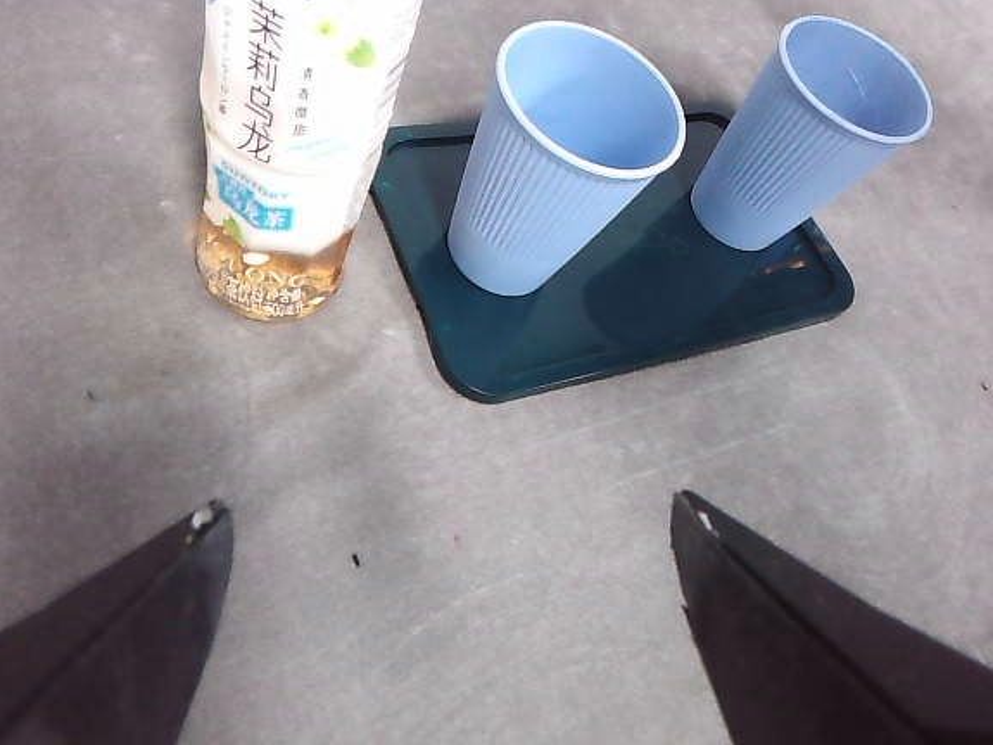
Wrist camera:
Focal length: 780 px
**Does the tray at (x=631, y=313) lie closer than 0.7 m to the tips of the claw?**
Yep

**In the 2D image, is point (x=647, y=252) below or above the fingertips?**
Above

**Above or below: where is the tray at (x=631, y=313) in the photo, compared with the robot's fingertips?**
Above

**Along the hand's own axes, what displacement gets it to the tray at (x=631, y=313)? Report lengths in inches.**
Right: 3.6 in, down: 2.5 in, forward: 11.0 in

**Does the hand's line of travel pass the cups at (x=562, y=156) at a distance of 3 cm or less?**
Nope

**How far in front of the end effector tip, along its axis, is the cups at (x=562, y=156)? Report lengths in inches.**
7.6 in

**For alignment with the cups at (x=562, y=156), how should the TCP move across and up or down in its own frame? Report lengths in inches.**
Right: 1.6 in, up: 1.2 in

